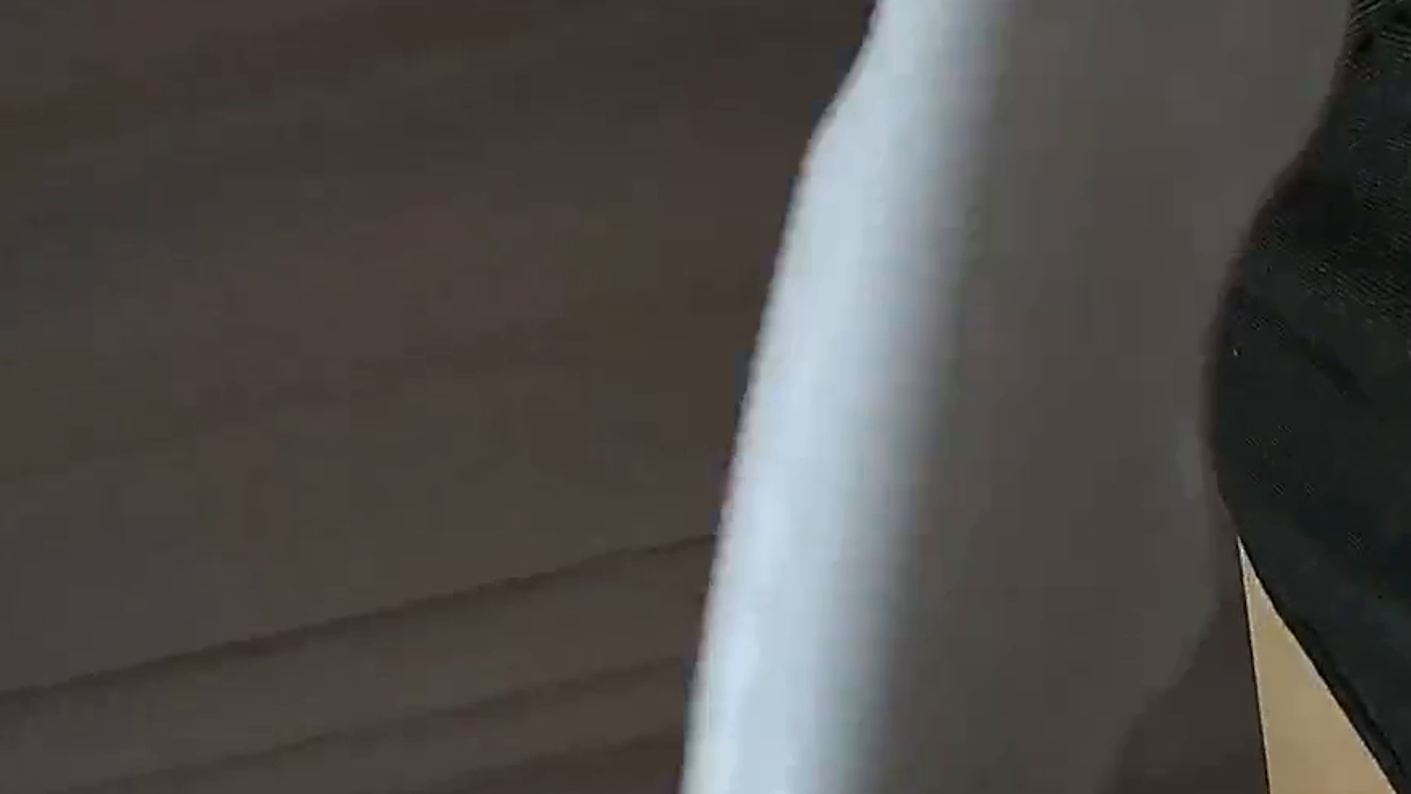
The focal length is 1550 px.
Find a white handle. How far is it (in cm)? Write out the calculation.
Position in the image: (963, 559)
Edge pixels: (712, 596), (1158, 692)
Size in pixels = sqrt((1158 - 712)^2 + (692 - 596)^2) = 456 px
Physical size: about 2.6 cm
Depth = focal length * physical size / size in pixels = 1550 * 2.6 / 456 = 8.8 cm
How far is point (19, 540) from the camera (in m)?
1.208
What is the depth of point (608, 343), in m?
1.212
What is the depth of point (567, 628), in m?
1.270
